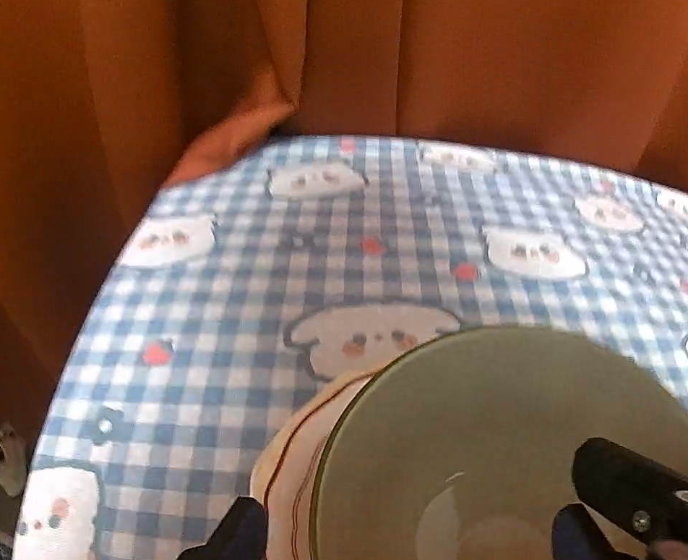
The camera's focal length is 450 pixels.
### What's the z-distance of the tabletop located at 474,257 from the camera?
Approximately 37.5 centimeters.

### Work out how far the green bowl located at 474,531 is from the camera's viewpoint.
It's 13.3 centimeters away.

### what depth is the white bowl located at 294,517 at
The white bowl located at 294,517 sits about 16.3 centimeters away.

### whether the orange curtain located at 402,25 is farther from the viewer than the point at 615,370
Yes

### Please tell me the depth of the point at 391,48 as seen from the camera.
That's 44.5 centimeters.

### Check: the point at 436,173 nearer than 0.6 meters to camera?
Yes

